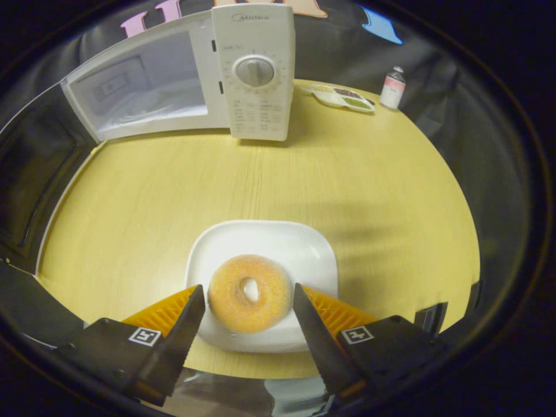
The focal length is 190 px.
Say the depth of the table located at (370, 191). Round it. 23 cm.
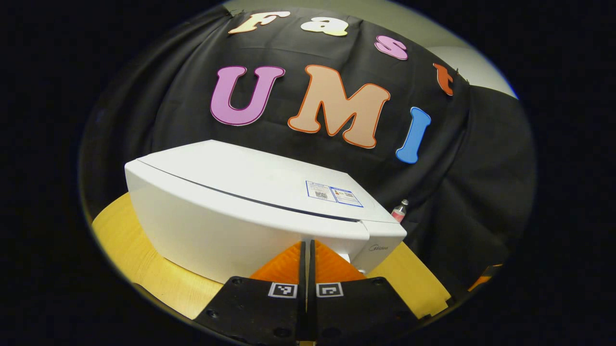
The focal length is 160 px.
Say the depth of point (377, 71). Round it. 44 cm.
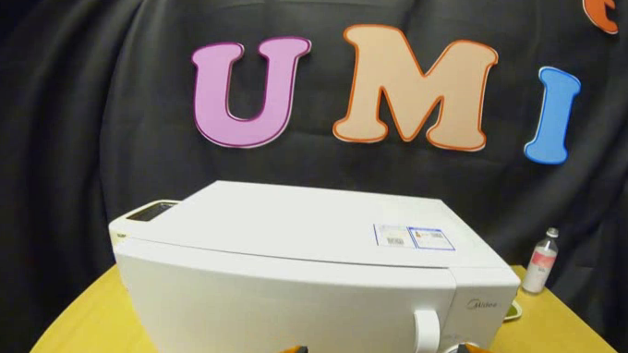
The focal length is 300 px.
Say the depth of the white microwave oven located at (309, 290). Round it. 22 cm.
